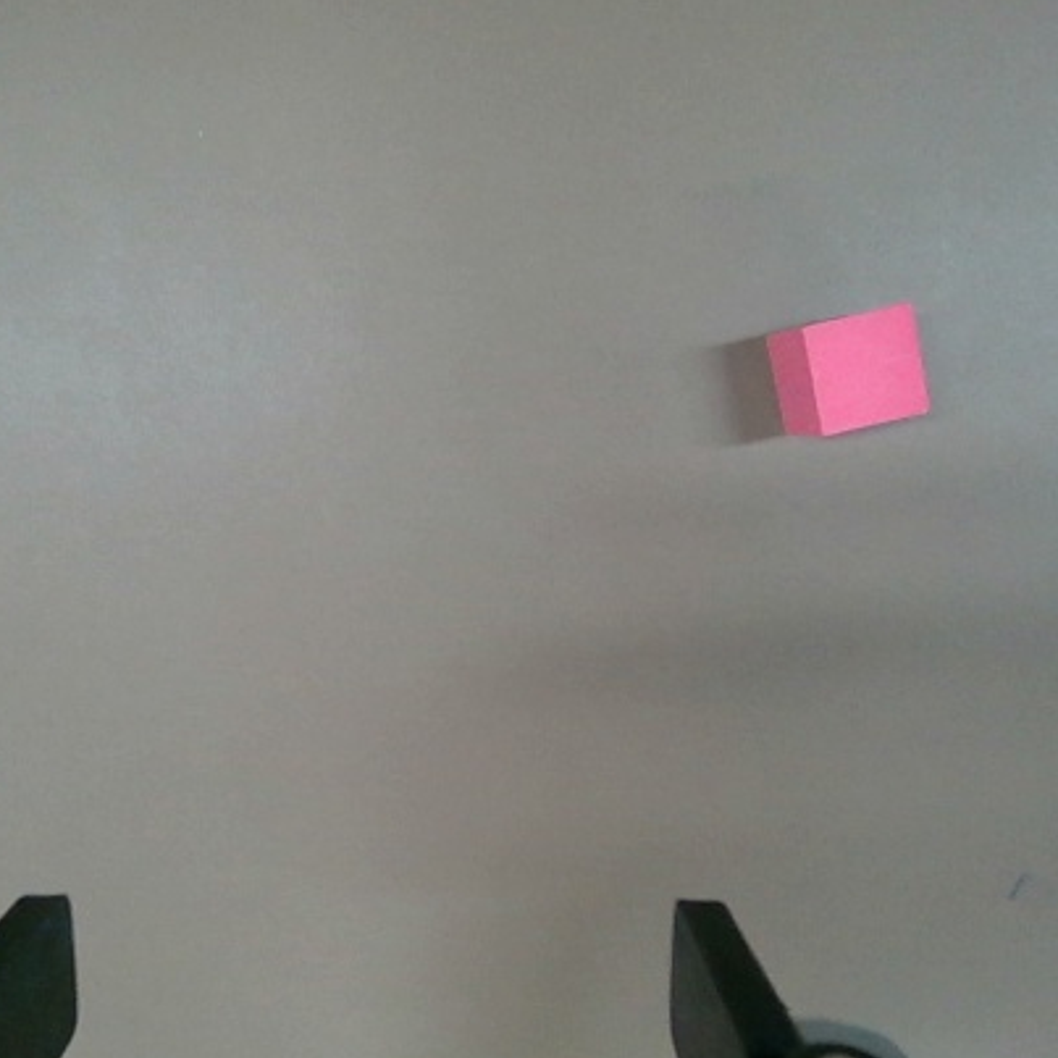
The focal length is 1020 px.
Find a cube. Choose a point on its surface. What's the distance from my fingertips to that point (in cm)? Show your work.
Where the fingertips would meet: at (372, 957), depth ~ 16.4 cm
Cube: at (851, 371), depth ~ 53.4 cm
Ahead = object depth - fingertip depth = 53.4 - 16.4 = 37.0 cm
Right of the fingertips ~ 22.9 cm
Down from the fingertips ~ -16.8 cm
Total distance = sqrt(ahead**2 + right**2 + down**2) = sqrt(37.0**2 + 22.9**2 + (-16.8)**2) = 46.6 cm
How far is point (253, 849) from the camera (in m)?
0.64
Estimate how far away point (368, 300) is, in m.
0.58
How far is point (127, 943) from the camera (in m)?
0.65
